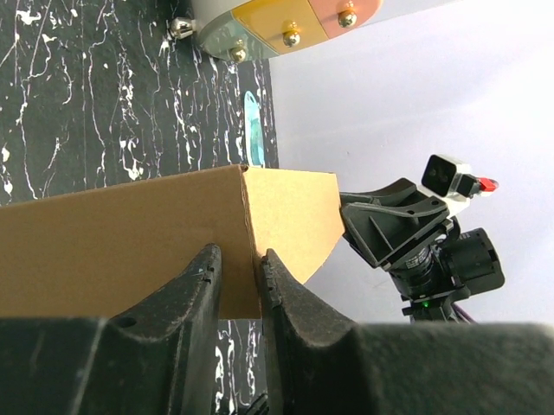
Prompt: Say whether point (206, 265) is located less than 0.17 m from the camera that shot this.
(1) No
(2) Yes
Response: 2

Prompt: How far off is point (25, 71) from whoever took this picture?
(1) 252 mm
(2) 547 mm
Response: 1

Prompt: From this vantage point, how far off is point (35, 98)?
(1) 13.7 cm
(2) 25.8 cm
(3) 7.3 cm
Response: 2

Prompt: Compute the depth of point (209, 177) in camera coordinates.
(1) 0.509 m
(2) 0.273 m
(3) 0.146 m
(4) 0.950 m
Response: 3

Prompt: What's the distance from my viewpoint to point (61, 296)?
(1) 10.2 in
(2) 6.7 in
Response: 2

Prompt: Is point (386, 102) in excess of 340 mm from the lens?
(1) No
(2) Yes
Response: 2

